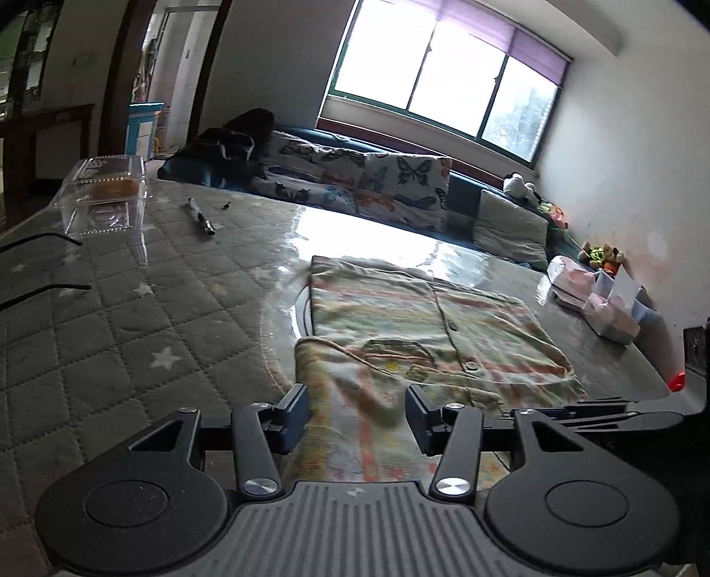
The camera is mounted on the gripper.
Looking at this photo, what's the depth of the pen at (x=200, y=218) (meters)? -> 0.42
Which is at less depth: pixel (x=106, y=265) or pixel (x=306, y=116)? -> pixel (x=106, y=265)
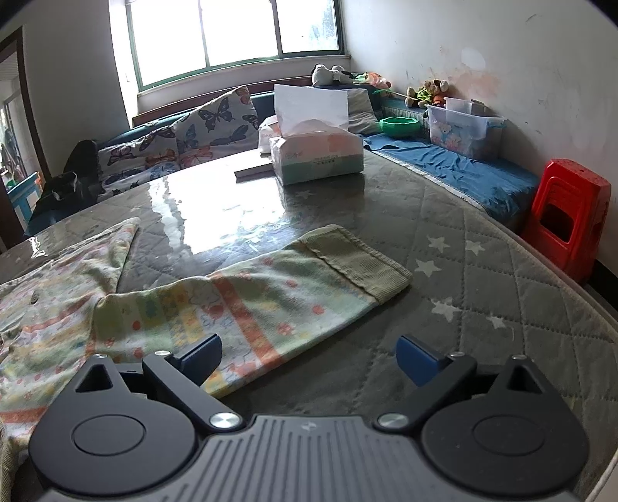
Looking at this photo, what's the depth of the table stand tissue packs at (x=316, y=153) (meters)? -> 0.37
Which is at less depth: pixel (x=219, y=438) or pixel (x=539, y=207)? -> pixel (x=219, y=438)
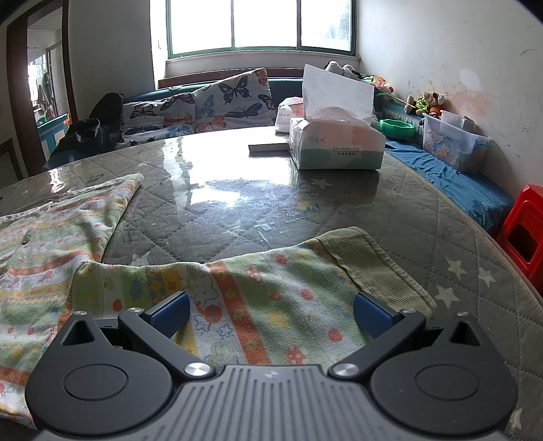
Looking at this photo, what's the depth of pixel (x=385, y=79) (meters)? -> 1.99
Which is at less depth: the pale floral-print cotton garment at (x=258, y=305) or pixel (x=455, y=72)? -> pale floral-print cotton garment at (x=258, y=305)
